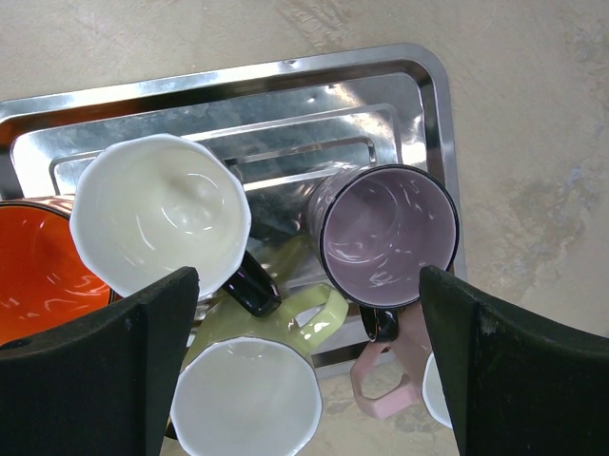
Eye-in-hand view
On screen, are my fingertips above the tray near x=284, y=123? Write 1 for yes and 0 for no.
0
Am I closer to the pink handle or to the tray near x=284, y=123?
pink handle
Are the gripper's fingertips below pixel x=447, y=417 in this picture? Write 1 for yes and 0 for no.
0
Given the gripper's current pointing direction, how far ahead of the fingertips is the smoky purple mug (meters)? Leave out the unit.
0.117
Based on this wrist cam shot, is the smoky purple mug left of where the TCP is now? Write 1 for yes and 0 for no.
0
